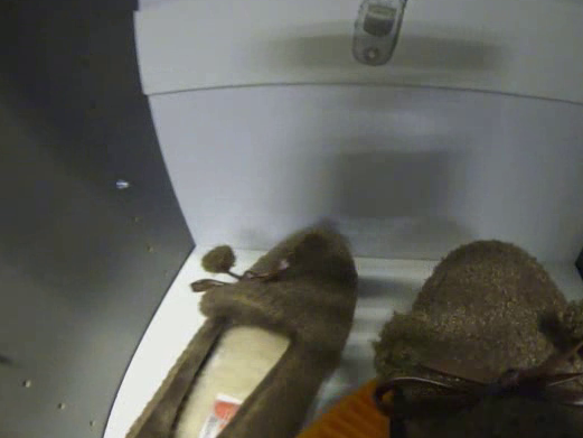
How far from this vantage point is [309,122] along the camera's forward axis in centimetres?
21.9

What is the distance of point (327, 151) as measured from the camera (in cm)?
23.0

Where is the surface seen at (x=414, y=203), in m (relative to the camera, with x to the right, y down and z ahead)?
(0.083, -0.013, 0.240)

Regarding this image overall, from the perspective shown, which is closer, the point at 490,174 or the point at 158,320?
the point at 490,174

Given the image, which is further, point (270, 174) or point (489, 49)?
point (270, 174)

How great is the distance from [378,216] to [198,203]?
145mm

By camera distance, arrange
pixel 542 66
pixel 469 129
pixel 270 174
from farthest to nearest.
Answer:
pixel 270 174, pixel 469 129, pixel 542 66

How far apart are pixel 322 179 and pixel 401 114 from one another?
0.074 meters

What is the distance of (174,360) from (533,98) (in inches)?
11.69

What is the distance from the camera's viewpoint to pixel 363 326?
231 mm

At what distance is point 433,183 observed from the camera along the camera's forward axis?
0.224 m

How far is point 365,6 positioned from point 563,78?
0.398 feet

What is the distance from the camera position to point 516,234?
0.769 ft

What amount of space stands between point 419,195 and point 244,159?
12.3 centimetres

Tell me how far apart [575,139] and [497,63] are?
3.07 inches

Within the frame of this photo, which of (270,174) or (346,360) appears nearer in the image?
(346,360)

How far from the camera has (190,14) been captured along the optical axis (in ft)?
0.616

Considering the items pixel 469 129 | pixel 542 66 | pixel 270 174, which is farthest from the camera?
pixel 270 174

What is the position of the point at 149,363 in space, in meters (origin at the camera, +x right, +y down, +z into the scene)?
(-0.110, 0.110, 0.228)

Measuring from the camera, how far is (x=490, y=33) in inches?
5.86

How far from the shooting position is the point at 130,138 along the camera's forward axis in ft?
0.766

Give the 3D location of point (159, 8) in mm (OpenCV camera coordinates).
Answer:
(-101, -148, 188)

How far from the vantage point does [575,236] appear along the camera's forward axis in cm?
22.0
